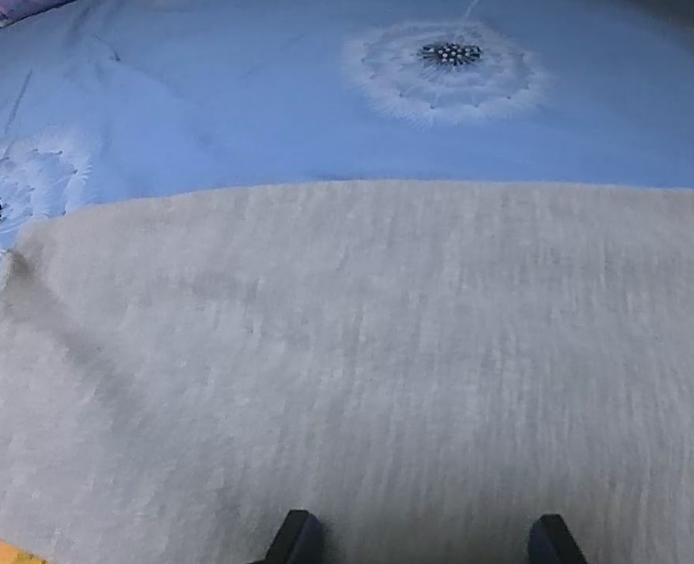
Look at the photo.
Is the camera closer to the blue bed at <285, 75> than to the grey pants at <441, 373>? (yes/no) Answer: no
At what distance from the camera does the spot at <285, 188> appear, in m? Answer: 0.198 meters
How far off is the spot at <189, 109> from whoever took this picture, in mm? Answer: 255 millimeters
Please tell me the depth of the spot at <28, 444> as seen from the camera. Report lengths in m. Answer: 0.130 meters
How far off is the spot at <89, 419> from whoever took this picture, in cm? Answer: 13.8 centimeters
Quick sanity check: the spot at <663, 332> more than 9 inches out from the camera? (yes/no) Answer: no
